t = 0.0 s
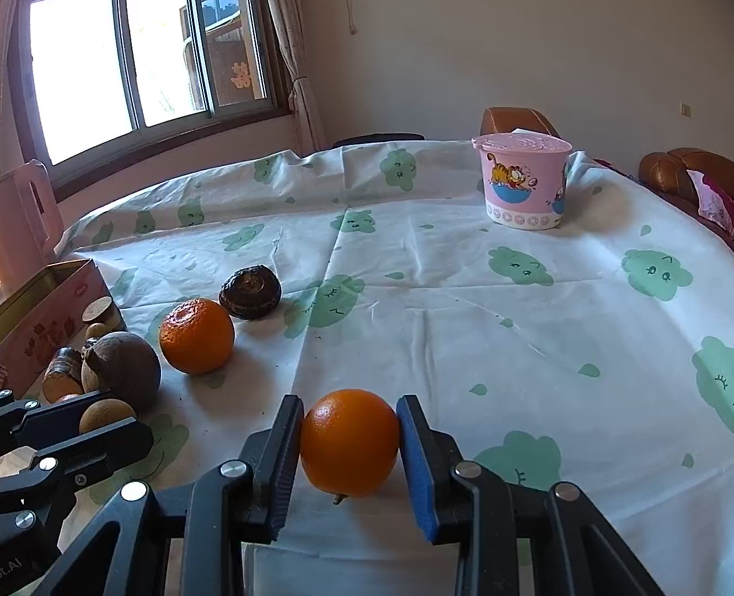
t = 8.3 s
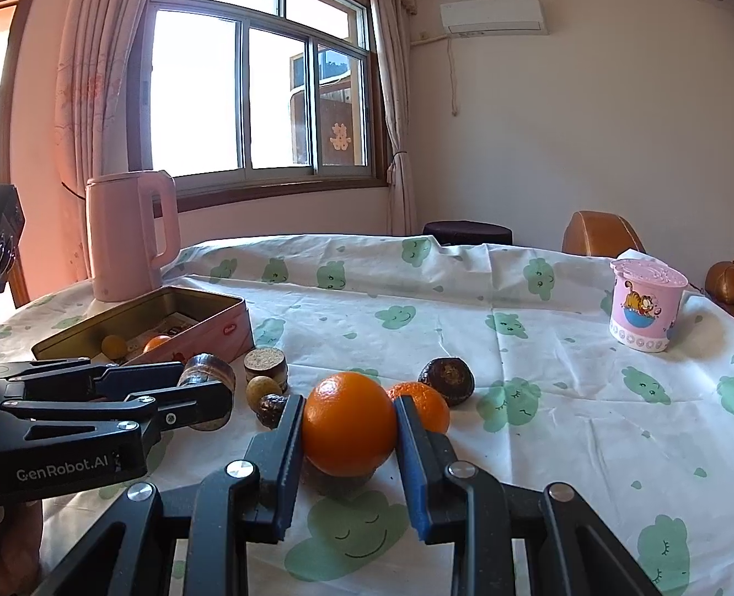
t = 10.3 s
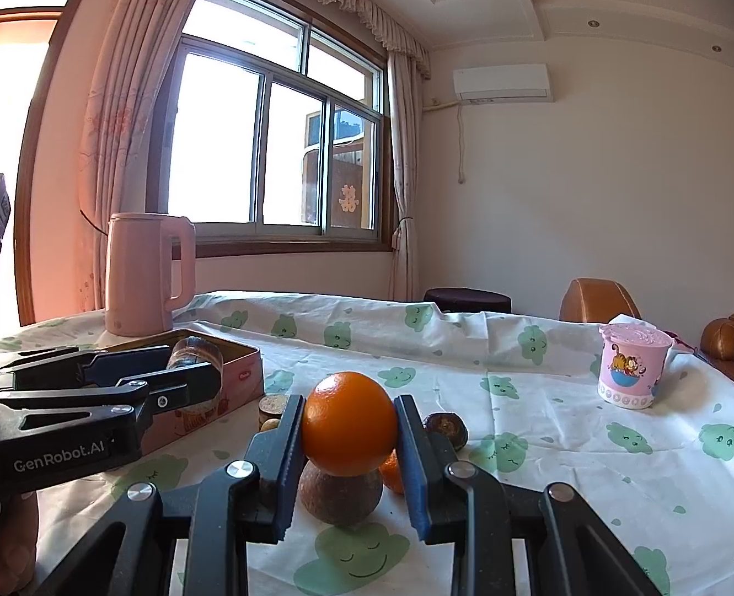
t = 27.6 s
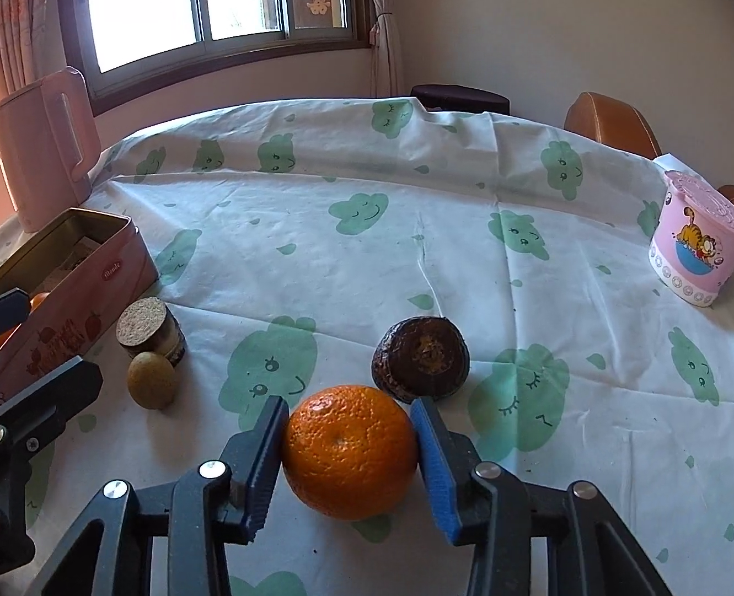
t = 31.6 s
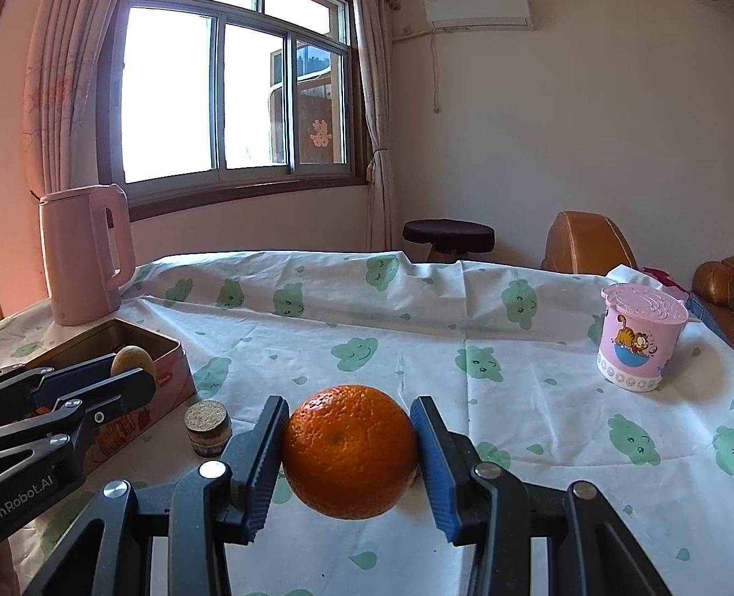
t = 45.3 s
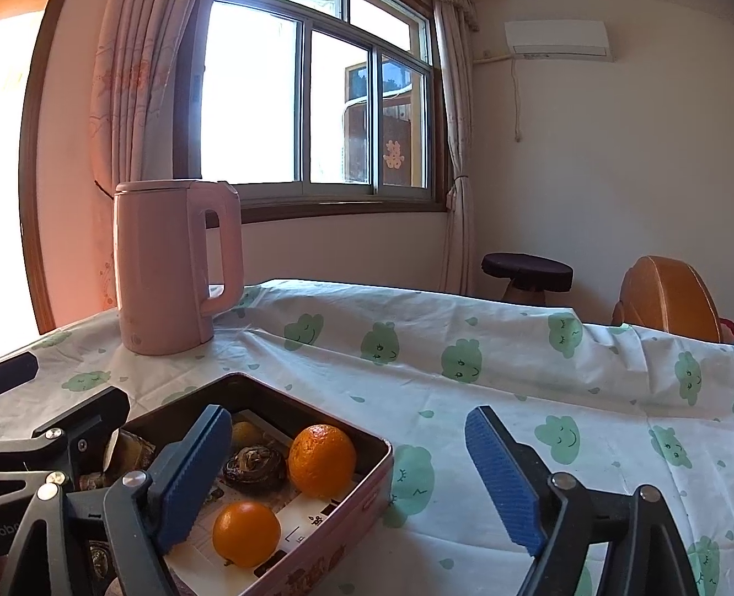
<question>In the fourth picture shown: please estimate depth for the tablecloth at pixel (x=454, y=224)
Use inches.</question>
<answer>10</answer>
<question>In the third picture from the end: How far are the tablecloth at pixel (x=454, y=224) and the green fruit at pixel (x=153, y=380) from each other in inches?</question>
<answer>9</answer>
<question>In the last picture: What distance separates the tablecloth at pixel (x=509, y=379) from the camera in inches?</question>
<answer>13</answer>
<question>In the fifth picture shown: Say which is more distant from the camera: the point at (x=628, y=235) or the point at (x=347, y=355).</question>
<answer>point at (x=628, y=235)</answer>
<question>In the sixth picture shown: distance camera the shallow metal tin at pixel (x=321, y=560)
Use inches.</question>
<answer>5</answer>
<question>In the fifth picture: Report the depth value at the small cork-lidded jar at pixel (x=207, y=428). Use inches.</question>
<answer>8</answer>
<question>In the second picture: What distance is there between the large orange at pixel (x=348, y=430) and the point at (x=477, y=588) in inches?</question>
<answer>3</answer>
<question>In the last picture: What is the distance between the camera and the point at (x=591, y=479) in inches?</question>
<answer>7</answer>
